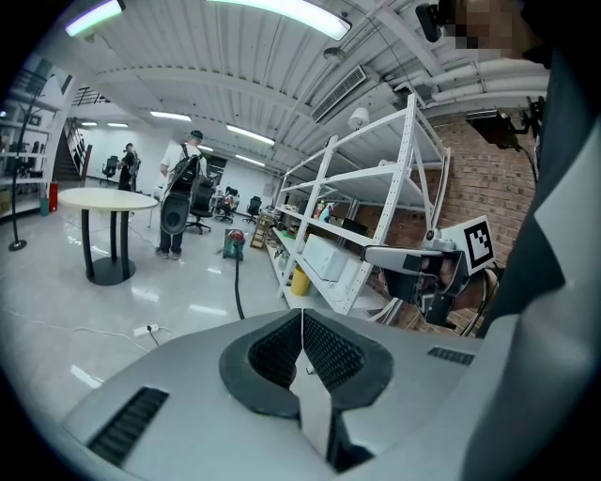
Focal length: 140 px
3D distance between point (195, 209) and point (286, 114): 292 centimetres
point (195, 209) z-depth: 286 centimetres
farther one between point (349, 175) and point (286, 114): point (286, 114)
depth to point (388, 314): 100 centimetres
viewer distance to point (233, 238): 219 centimetres
sensor-to-point (239, 169) distance: 610 centimetres
estimated depth of point (202, 293): 124 centimetres
